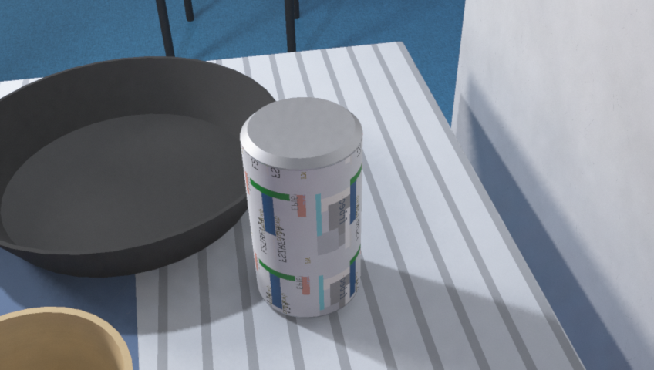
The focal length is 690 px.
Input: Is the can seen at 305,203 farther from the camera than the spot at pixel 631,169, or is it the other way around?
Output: The spot at pixel 631,169
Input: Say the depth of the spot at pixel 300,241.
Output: 38.0 centimetres
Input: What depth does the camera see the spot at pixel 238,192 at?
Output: 51.4 centimetres
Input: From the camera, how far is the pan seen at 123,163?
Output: 54.4 centimetres
